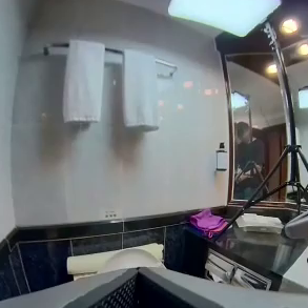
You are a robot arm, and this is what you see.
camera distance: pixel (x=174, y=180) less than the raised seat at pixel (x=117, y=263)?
no
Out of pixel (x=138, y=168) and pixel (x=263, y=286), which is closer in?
pixel (x=263, y=286)
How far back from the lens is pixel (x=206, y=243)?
approximately 657 mm
